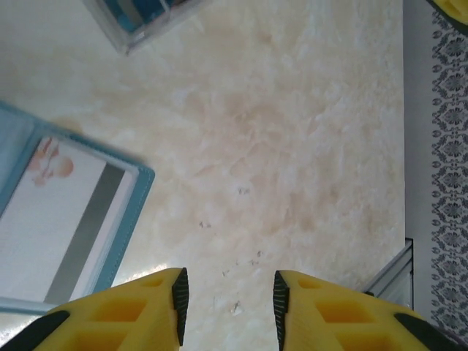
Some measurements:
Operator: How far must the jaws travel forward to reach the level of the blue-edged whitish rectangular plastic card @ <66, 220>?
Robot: 6.9 cm
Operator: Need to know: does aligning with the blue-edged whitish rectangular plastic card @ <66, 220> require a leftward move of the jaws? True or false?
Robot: True
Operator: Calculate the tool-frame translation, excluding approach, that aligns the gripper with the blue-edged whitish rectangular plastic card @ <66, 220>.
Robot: Left by 9.6 cm; down by 2.3 cm
